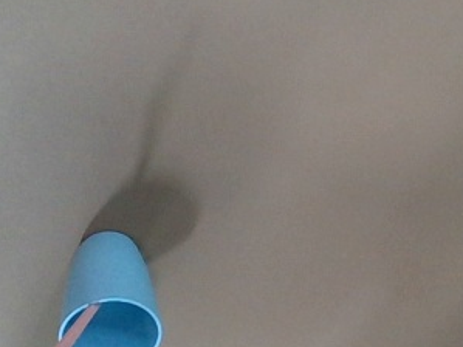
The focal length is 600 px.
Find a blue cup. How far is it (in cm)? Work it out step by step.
Location: (109, 271)
Edges: (64, 301), (155, 301)
Apparent size = 155 - 64 = 91 px
Physical size ≈ 6.7 cm
Depth = focal length × physical size / apparent size = 600 × 6.7 / 91 = 44.2 cm
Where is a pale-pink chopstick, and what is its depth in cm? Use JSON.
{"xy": [64, 346], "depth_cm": 39.8}
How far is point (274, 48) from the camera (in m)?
0.471
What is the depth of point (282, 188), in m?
0.547
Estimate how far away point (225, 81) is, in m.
0.475
